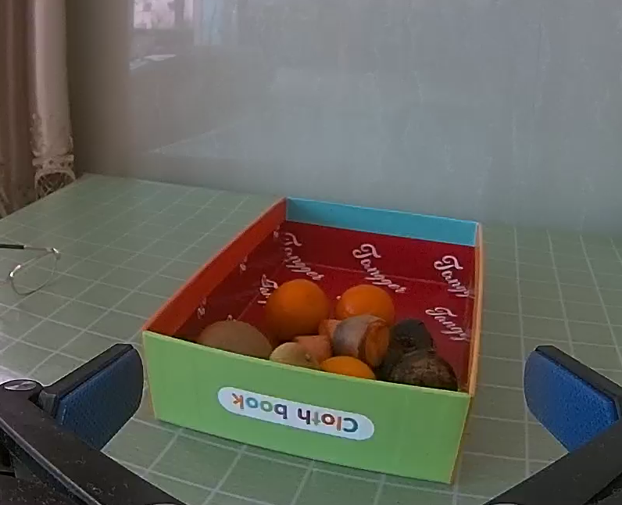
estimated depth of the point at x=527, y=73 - 59 cm
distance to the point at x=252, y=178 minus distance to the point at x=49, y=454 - 66 cm
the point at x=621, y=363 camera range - 37 cm
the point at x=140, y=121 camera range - 75 cm
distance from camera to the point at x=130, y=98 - 75 cm
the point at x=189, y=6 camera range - 68 cm
